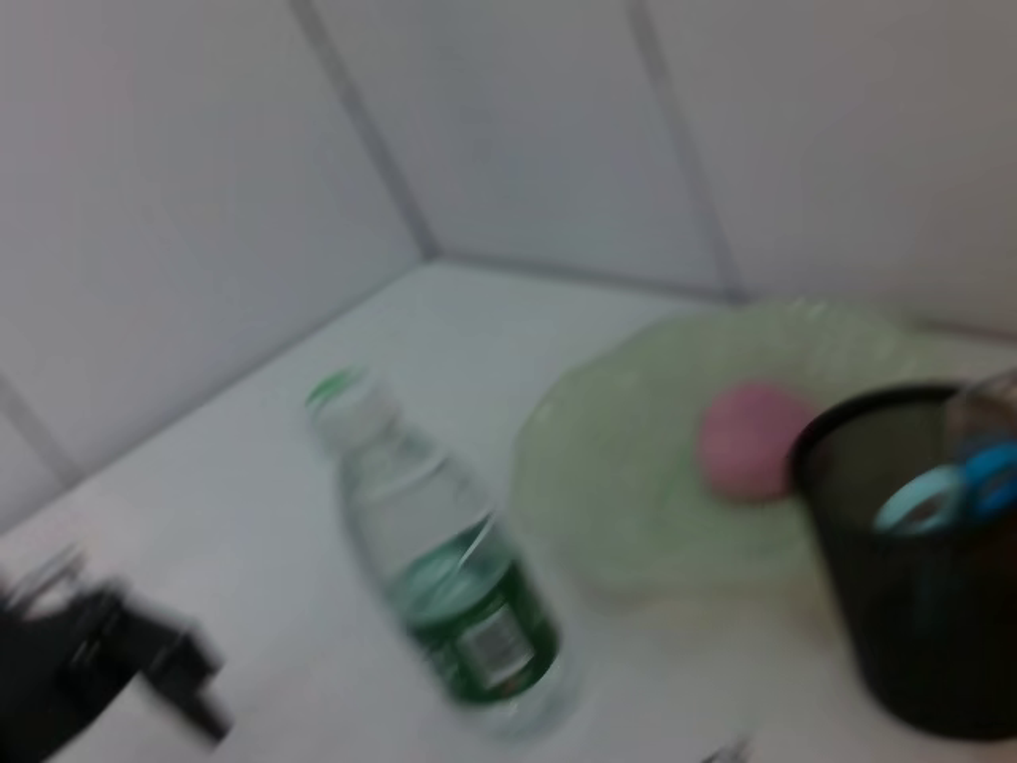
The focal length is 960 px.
Determine whether the bottle is narrower than 0.1 meters.
yes
Quick one: depth of the pale translucent fruit plate? Give it in meters.
0.518 meters
what depth is the bottle at
Give it in meters.
0.368 meters
